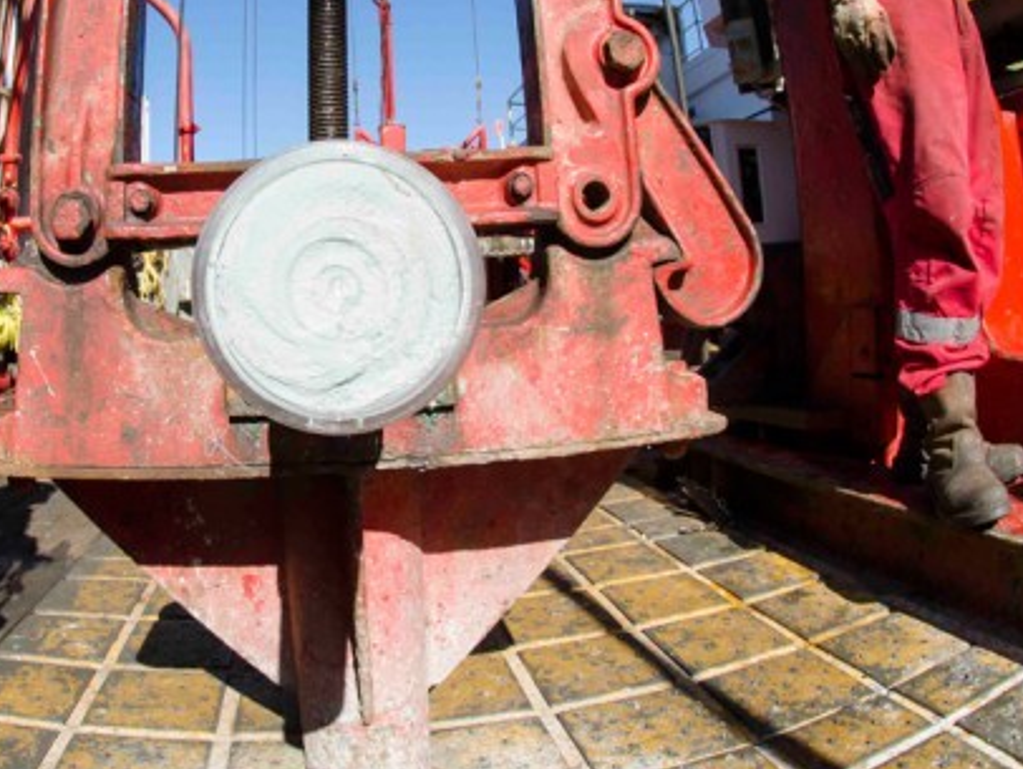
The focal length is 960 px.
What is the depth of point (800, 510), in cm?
263.6
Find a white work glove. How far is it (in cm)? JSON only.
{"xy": [862, 28], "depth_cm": 217.3}
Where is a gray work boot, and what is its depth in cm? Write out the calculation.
Location: (961, 457)
Endpoints: (946, 379), (976, 528)
Apparent size = √((976 − 946)² + (528 − 379)²) = 152 px
Actual size ≈ 32.8 cm
Distance = focal length × actual size ÷ apparent size = 960 × 32.8 ÷ 152 = 207.2 cm
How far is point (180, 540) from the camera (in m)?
1.59
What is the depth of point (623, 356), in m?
1.53
